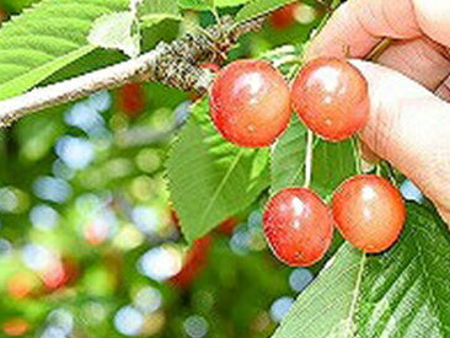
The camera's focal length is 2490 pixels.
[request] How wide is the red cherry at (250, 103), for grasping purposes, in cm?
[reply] 2.3 cm.
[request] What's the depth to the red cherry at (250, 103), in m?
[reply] 0.638 m.
